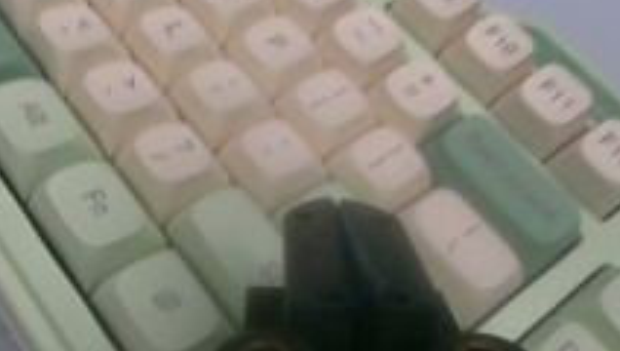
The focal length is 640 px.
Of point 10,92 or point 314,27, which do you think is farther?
point 314,27

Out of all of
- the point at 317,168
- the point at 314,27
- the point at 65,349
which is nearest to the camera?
the point at 65,349

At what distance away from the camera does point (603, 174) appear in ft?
0.470

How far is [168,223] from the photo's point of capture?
120mm

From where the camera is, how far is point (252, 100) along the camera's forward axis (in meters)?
0.137

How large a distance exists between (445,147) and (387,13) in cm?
4.8

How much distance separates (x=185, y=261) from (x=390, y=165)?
1.88 inches

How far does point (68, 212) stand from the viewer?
0.113 meters

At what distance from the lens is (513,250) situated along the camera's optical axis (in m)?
0.132

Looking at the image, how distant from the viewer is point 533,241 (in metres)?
0.131

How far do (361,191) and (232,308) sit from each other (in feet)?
0.127

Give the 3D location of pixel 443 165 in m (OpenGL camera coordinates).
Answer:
(0.029, 0.002, -0.139)

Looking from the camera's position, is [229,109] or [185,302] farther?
[229,109]

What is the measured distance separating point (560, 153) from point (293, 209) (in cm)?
7.0

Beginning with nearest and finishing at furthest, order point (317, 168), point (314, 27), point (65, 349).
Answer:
point (65, 349) → point (317, 168) → point (314, 27)

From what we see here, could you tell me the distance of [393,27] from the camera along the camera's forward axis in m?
0.155

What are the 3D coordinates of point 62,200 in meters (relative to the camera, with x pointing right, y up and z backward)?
(-0.045, -0.005, -0.114)

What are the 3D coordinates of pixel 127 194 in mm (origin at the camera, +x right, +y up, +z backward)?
(-34, -4, -118)

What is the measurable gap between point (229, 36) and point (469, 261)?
7.5 cm

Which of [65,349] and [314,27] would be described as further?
[314,27]

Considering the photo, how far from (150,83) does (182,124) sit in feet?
0.035

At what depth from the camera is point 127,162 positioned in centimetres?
12.4

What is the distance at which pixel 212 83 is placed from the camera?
137 mm
